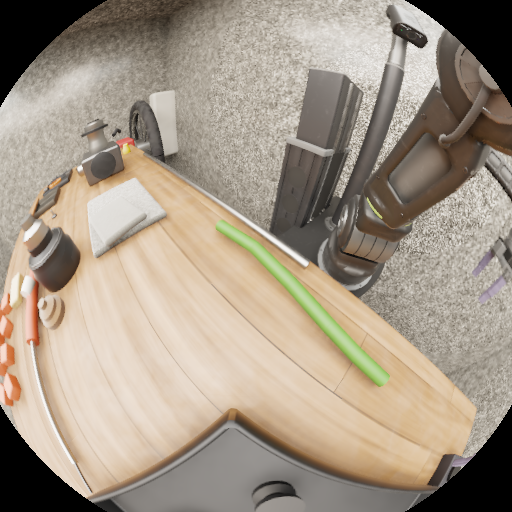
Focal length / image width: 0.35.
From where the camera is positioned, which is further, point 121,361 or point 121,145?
point 121,145

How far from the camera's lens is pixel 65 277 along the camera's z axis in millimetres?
240

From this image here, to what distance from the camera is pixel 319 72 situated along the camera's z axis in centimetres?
22.6

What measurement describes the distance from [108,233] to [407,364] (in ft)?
2.325

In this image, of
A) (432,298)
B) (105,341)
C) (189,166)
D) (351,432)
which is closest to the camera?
(351,432)

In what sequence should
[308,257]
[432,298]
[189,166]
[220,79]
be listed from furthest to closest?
[189,166], [220,79], [432,298], [308,257]

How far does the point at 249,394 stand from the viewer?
198mm

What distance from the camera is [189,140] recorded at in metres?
1.609

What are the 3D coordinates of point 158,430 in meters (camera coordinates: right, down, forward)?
(-0.138, 0.247, 0.137)

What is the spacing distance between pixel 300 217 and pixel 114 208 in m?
0.538

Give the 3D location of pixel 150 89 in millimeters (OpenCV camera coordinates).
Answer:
(-1277, -2015, 1202)

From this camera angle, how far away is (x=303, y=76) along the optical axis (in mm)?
587

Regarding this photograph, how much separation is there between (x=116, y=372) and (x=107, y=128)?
8.053ft

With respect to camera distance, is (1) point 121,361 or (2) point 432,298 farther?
(2) point 432,298

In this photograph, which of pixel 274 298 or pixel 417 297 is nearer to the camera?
pixel 274 298

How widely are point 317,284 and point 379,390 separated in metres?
0.244

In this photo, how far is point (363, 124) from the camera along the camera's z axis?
577 millimetres

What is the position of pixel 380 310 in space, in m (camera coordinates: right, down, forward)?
(0.915, 0.400, 1.048)

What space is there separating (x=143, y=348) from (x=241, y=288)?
0.200 m

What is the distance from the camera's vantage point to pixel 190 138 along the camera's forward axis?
1.577 meters

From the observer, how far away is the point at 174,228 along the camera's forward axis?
39.1 cm

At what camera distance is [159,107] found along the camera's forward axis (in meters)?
1.306

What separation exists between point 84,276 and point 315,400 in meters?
0.514
